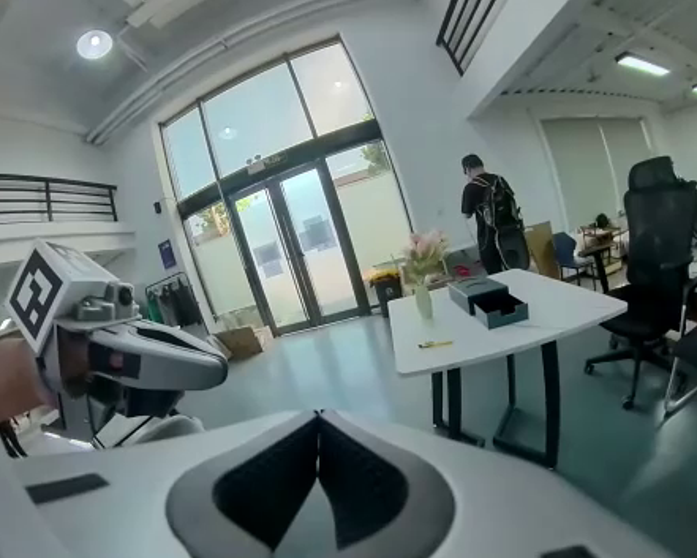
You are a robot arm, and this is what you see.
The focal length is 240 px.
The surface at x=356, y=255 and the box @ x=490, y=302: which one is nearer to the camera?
the box @ x=490, y=302
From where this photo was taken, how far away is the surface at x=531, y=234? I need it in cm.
301.8 cm
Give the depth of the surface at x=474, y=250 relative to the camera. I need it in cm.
280.4 cm
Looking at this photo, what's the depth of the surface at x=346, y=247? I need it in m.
3.567 m
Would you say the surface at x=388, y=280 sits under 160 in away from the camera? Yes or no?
yes
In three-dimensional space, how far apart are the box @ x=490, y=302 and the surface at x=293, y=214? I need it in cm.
325.9 cm
